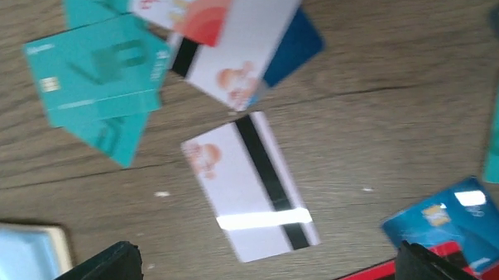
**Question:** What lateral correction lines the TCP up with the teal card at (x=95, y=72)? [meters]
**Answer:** 0.104 meters to the left to line up with the teal card at (x=95, y=72).

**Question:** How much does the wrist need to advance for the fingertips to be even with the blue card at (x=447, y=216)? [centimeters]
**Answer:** The blue card at (x=447, y=216) is 6.4 centimeters ahead.

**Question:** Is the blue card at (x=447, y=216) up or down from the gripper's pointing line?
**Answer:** In the gripper's frame, the vertical direction toward the blue card at (x=447, y=216) is down.

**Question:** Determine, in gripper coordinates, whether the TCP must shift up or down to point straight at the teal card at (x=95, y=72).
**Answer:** For pointing at the teal card at (x=95, y=72), the required vertical shift in gripper coordinates is up.

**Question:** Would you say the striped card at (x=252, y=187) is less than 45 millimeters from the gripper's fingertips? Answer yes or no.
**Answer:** no

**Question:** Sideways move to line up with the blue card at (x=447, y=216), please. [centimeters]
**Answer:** Roughly 9.3 centimeters to the right.

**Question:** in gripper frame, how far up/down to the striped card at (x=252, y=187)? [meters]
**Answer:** The TCP, moving up or down in the gripper's own frame to center on the striped card at (x=252, y=187), needs to go 0.031 meters down.

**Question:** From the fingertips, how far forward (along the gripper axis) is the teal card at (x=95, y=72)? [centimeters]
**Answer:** 12.1 centimeters in the pointing direction.

